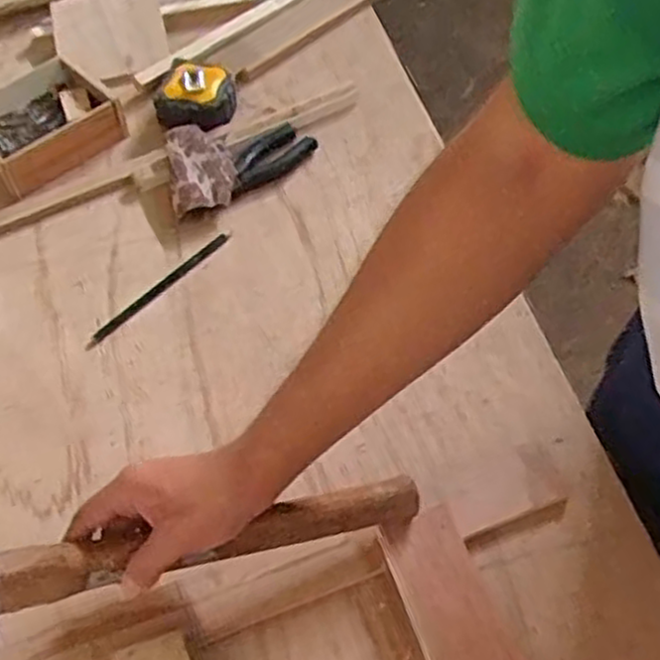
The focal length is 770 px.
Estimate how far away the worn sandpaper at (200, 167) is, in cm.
72.2
